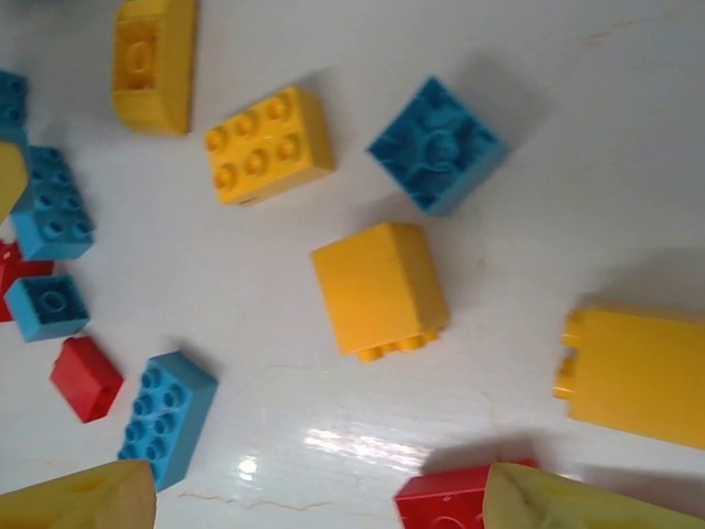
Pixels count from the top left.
Prompt: To carry the blue square brick located at column 47, row 307 over to the blue lego located at column 436, row 147, should the arm head toward the left side of the frame?
Response: no

Prompt: Ranked by vertical place in the image, with rank 1 nearest the top edge, which of the blue lego located at column 436, row 147 or the blue square brick located at column 47, row 307 has the lower-numbered rank?
Response: the blue lego

Prompt: On the horizontal interval spanning the centers of the yellow lego located at column 382, row 290 and the blue square brick located at column 47, row 307, which end, left or right, is the yellow lego located at column 382, row 290 at?
Response: right

Prompt: Would the blue lego located at column 436, row 147 take up more of the picture if it were relocated to the blue square brick located at column 47, row 307's position?
Response: no

Prompt: Which fits the blank to make this true, farther from or closer to: 'the yellow lego located at column 382, row 290 is ___ the camera than the blue square brick located at column 47, row 307'?
Response: closer to

Prompt: Measuring in pixels up from the bottom edge of the photo, is the blue lego located at column 436, row 147 at a lesser height than the yellow lego located at column 382, row 290?
Response: no

